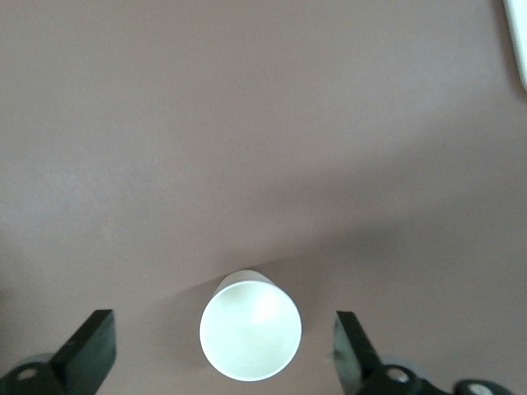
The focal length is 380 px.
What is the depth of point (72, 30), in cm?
35.7
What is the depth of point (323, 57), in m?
0.373
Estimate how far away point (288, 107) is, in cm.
37.1
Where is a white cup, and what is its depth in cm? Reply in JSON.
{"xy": [237, 349], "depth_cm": 28.1}
